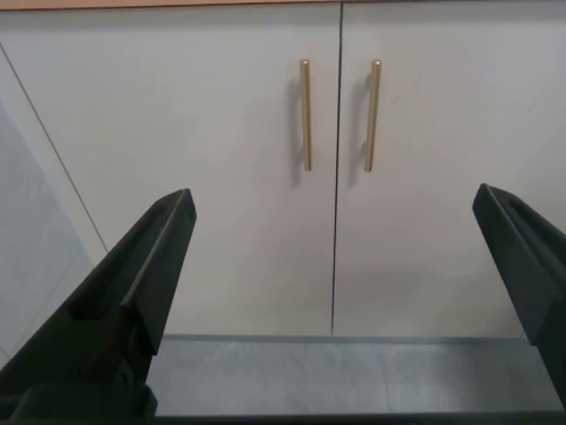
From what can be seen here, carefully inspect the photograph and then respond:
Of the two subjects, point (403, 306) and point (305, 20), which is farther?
point (403, 306)

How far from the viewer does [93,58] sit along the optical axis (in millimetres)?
458

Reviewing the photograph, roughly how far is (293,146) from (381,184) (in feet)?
0.458

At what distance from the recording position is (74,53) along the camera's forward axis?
45.7cm

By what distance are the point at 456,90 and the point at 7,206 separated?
0.594m

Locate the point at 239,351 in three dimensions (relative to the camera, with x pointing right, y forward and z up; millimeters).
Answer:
(-103, 917, -332)

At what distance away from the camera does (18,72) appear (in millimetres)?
480

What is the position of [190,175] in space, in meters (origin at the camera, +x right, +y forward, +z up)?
(-0.132, 0.557, 0.053)

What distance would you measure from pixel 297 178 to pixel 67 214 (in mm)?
376

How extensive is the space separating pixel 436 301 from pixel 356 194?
0.314 meters

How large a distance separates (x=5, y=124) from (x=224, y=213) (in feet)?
1.002

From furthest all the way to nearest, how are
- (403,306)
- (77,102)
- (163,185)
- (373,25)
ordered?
(403,306)
(163,185)
(77,102)
(373,25)

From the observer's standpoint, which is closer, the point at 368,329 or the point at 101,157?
the point at 101,157

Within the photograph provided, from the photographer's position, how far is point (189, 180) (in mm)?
564

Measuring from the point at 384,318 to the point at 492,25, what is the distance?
55.3 cm

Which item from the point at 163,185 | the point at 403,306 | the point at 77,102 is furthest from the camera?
the point at 403,306

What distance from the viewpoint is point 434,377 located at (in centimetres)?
83.7

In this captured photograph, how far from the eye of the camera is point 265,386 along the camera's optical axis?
2.802 ft

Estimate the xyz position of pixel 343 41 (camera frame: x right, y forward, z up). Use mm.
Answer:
(67, 419, 188)

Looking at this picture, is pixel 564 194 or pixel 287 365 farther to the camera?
pixel 287 365

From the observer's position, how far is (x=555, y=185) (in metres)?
0.523

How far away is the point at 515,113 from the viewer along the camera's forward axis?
45.6 centimetres

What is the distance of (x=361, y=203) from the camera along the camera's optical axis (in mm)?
568
